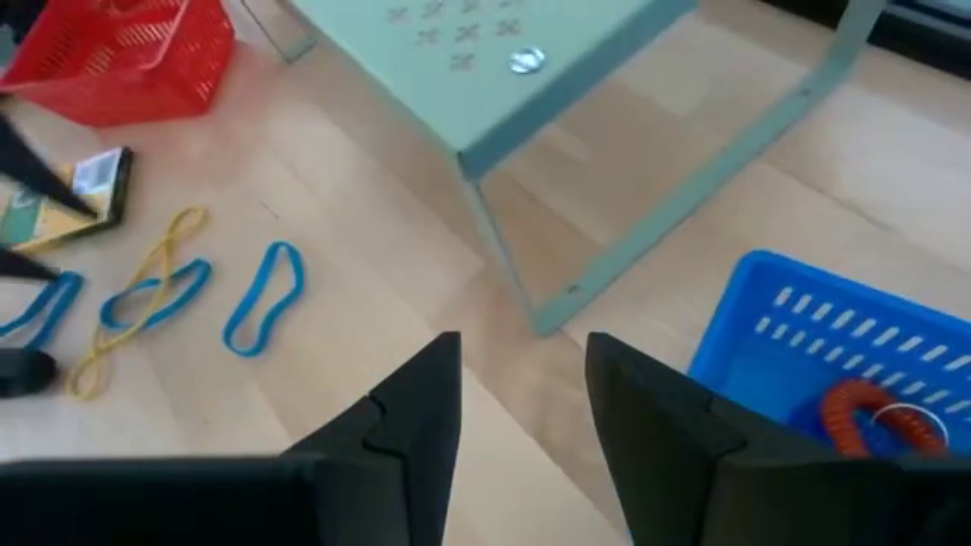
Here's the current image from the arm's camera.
Which side of the fingers is the red coil at (865, 416) on, and how far over?
=> right 0.142 m
how far is the red coil at (865, 416) in front of gripper along the direction its pointing
=> approx. 0.066 m
Please tell me how far I should go up or down in the end effector's frame to center on the red coil at (865, 416).
=> down 0.067 m
